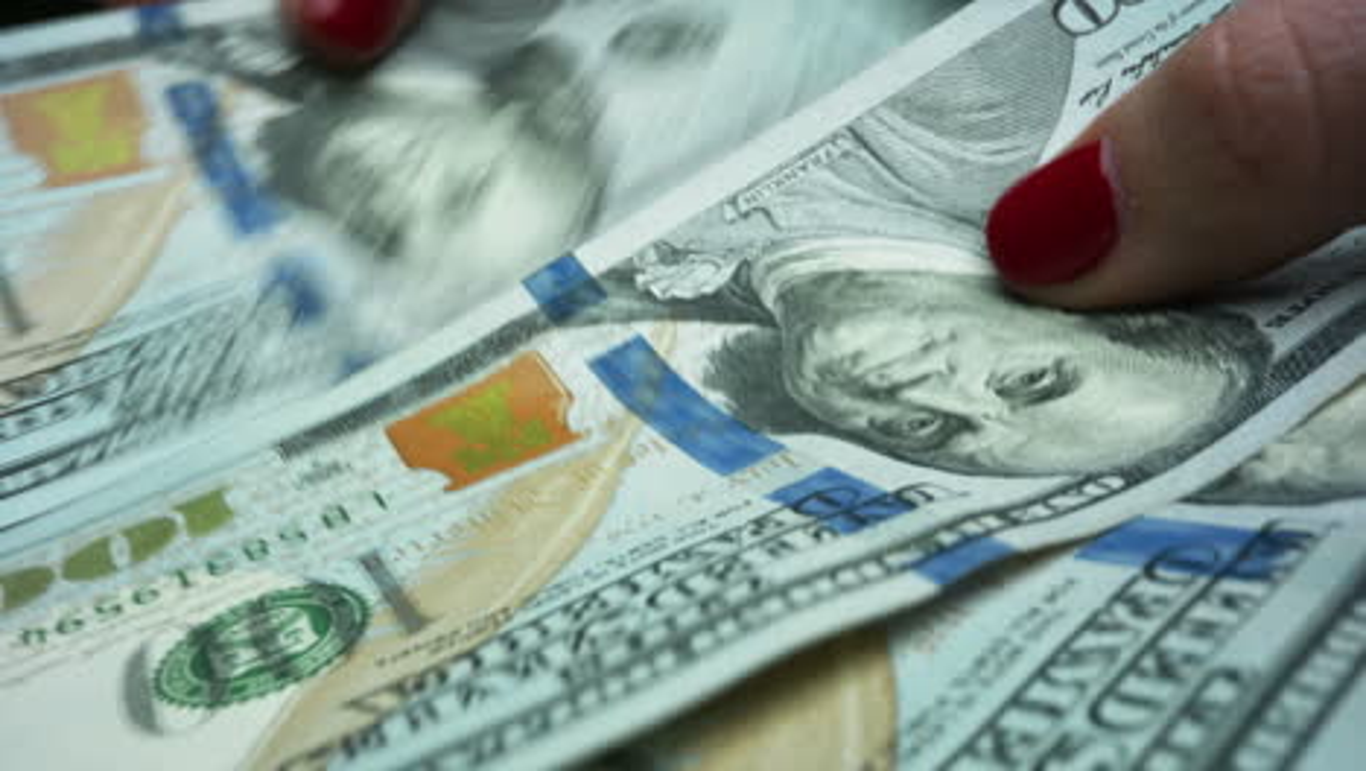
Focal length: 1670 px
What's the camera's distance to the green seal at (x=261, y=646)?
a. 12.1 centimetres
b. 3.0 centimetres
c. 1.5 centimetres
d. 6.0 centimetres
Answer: a
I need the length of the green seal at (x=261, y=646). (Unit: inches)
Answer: 0.6 inches
